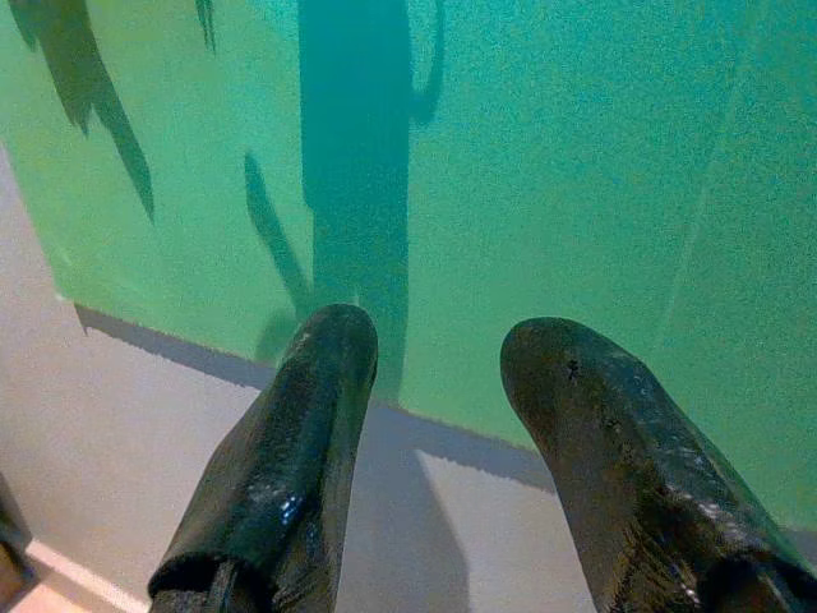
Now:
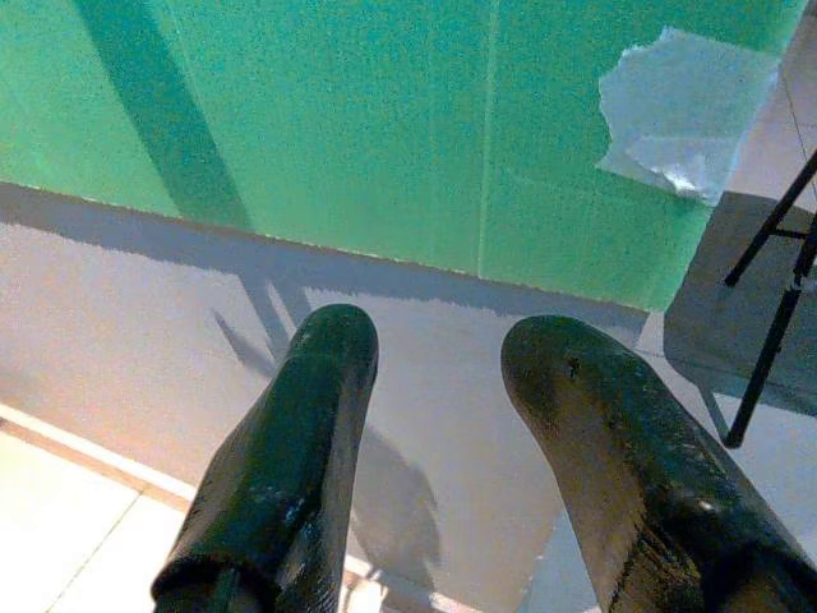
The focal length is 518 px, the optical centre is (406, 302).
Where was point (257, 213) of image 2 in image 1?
hidden
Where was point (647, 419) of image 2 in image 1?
on the gripper
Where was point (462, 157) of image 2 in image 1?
out of view
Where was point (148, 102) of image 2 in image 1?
hidden
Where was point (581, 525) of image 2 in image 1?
on the gripper
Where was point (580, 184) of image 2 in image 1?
out of view
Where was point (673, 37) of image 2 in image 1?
out of view
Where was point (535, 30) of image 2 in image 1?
out of view
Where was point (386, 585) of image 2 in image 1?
out of view
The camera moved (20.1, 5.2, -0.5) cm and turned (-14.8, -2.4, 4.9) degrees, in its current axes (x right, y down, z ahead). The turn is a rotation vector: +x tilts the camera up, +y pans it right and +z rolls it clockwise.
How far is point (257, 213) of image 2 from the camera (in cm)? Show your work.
Same point in image 1: hidden, so can't triangulate
Depth ≈ 25.4 cm
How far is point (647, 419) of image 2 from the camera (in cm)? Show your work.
Same point in image 1: it moves with the camera, so can't triangulate
Depth ≈ 6.3 cm
